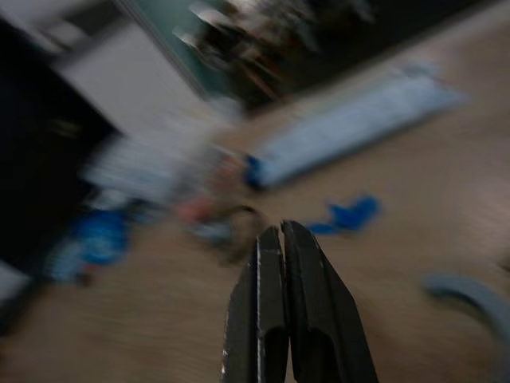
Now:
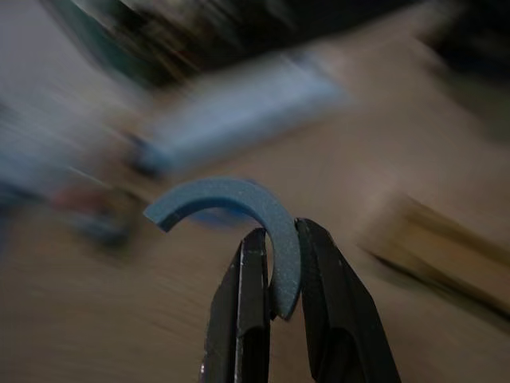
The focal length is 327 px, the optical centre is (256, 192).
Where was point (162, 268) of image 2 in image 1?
hidden
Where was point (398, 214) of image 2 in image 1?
out of view
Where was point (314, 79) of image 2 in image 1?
[423, 84]
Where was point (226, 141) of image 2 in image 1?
[334, 155]
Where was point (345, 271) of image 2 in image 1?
on the gripper
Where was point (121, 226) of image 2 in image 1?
[241, 236]
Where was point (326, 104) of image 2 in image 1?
[439, 109]
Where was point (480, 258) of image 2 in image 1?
out of view
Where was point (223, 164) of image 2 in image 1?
[332, 177]
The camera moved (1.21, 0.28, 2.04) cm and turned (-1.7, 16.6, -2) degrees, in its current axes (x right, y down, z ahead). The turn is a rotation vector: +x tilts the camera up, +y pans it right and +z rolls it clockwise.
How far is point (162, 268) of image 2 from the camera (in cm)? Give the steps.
Match in image 1: hidden, so can't triangulate
Estimated depth ≈ 24.4 cm
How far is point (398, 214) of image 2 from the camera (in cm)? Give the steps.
Match in image 1: out of view, so can't triangulate
Estimated depth ≈ 18.8 cm
